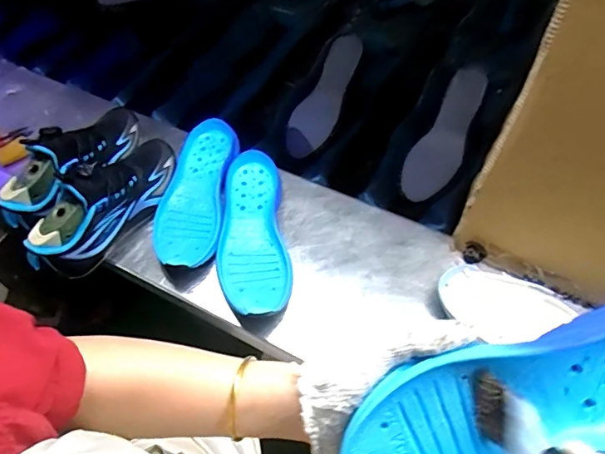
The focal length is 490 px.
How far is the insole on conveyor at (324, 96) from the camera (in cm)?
78.3
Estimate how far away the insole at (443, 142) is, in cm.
72.8
